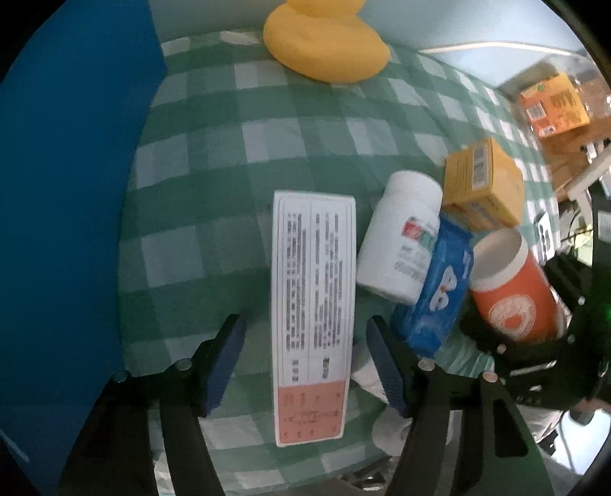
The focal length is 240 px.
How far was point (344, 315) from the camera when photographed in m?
0.108

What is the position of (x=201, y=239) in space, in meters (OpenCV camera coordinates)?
(-0.057, -0.010, 0.123)

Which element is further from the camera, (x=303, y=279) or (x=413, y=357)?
(x=303, y=279)

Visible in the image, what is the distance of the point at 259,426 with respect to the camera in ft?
0.416

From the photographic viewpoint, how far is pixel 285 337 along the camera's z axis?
10.3cm

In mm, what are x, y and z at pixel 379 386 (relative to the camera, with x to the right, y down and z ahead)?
(42, 72, 113)

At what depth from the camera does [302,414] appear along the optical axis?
0.101 metres

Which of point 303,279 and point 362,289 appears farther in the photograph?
point 362,289

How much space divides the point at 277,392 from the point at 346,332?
0.045 meters

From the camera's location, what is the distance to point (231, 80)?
12.6cm

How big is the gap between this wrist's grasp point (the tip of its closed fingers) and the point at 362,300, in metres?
0.039

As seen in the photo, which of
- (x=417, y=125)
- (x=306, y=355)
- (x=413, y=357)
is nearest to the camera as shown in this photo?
(x=413, y=357)

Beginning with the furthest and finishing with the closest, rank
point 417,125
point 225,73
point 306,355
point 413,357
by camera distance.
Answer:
point 417,125
point 225,73
point 306,355
point 413,357

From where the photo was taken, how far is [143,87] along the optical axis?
0.290 ft

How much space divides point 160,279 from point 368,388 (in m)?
0.133

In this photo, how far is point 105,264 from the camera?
0.303 ft

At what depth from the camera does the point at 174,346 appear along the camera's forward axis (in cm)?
11.7

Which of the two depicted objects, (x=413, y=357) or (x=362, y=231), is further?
(x=362, y=231)

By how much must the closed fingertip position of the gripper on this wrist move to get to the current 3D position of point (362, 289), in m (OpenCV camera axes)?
(0.036, -0.015, 0.011)

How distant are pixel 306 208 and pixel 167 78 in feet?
0.498

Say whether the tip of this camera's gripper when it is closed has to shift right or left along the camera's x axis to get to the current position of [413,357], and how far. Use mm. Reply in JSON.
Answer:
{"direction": "right", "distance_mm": 42}

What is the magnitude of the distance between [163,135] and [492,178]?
0.209 meters

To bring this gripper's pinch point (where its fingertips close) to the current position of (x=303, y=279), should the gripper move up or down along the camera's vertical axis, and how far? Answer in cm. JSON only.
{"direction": "up", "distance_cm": 2.5}

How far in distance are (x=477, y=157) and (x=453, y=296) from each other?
0.098 meters

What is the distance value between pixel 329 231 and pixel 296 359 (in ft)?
0.202

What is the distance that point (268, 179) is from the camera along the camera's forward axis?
0.131m

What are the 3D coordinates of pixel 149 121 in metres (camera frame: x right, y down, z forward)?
(-0.103, -0.091, 0.114)
